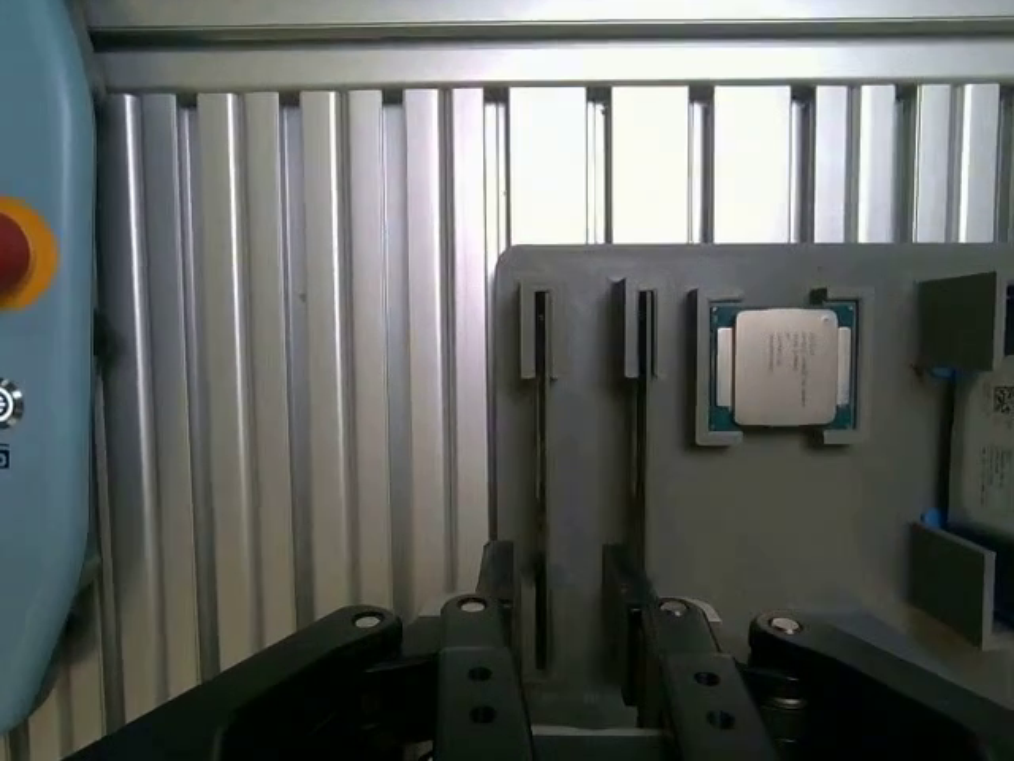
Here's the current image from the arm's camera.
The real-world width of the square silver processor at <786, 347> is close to 37 mm.
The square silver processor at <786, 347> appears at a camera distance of 223 mm.
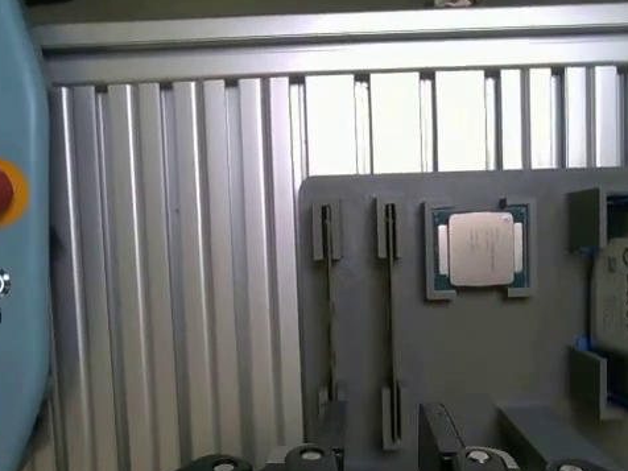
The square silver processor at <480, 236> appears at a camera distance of 298 mm.
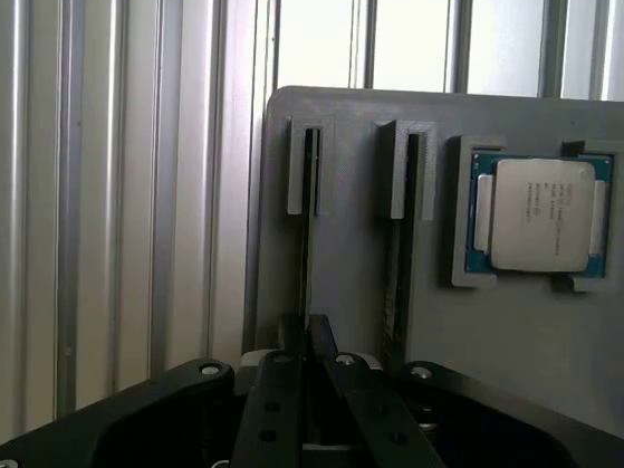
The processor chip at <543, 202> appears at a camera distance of 161 mm.
